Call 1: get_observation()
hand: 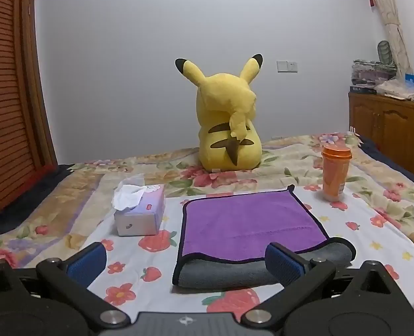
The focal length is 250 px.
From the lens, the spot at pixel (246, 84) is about 92 centimeters away.
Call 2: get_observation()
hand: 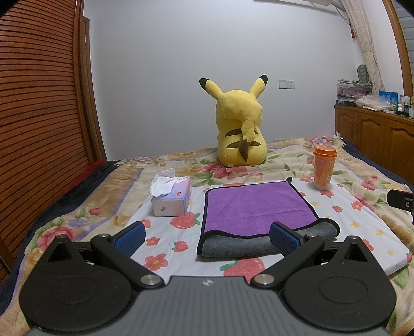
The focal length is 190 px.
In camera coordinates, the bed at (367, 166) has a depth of 72 centimeters.
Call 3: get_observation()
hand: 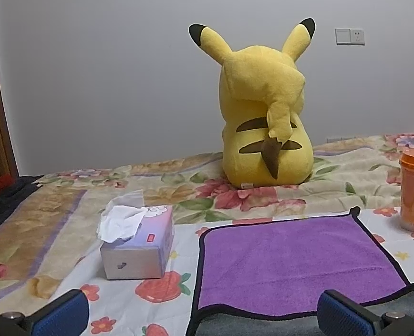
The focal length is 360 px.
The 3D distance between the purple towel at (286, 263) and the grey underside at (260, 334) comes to 18 centimeters.
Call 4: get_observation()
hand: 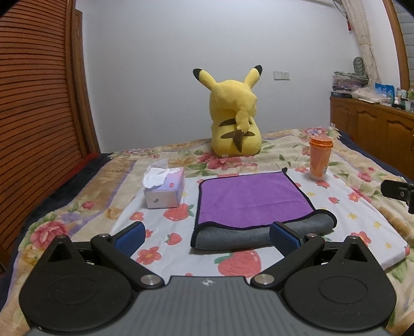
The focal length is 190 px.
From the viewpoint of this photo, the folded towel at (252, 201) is 50 centimeters away.
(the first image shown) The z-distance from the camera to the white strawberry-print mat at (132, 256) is 44 centimeters.
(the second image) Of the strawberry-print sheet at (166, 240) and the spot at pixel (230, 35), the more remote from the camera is the spot at pixel (230, 35).
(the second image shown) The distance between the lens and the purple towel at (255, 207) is 52 centimeters.
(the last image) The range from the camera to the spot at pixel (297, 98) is 173 centimeters.
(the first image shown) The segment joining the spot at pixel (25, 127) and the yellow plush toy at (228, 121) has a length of 81 centimeters.
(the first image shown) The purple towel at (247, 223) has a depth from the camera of 52 centimeters.
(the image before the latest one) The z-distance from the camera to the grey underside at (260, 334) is 34 centimeters.
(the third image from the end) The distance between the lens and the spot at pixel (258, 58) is 158 centimeters.
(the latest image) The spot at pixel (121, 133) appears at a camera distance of 184 centimeters.
